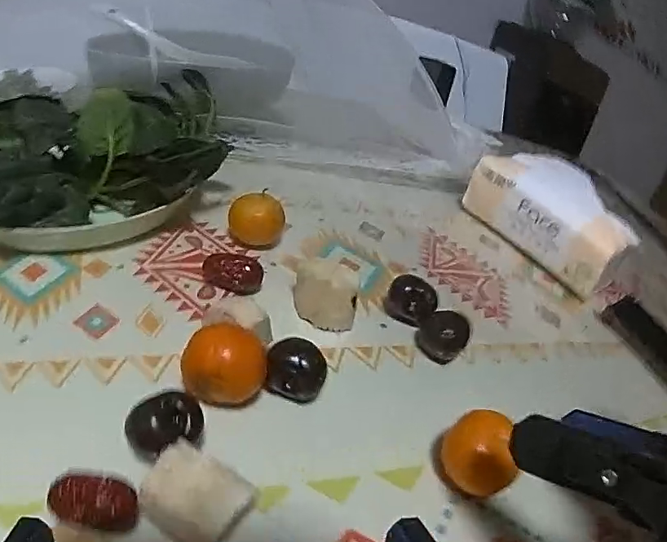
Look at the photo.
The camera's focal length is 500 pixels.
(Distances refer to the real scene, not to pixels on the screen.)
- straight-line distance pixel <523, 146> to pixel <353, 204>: 52 cm
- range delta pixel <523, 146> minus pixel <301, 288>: 52 cm
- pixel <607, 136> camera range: 201 cm
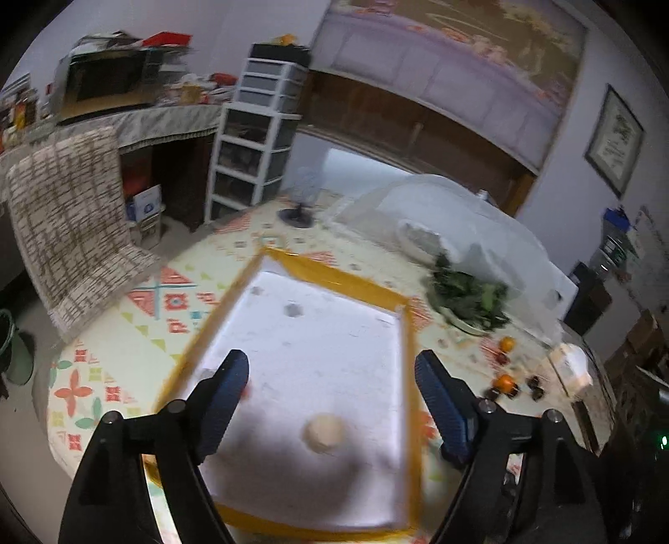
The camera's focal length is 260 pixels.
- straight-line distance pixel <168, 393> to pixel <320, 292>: 26 cm
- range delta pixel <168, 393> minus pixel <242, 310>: -14 cm
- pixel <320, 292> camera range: 38 cm
